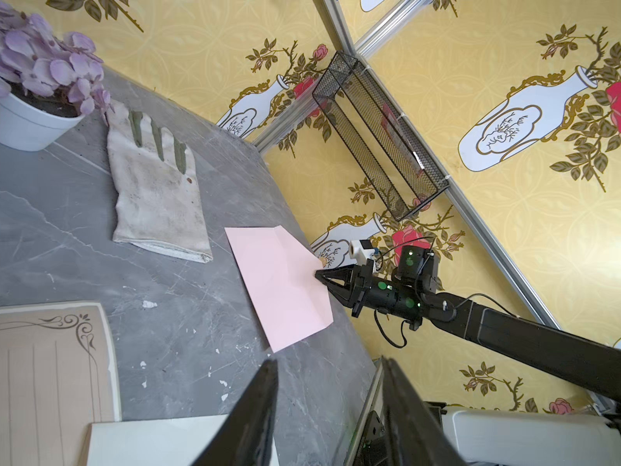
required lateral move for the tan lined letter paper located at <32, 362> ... left
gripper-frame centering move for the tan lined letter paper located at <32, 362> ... left 21.4 centimetres, then down 8.1 centimetres
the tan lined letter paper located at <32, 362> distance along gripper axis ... 6.5 centimetres
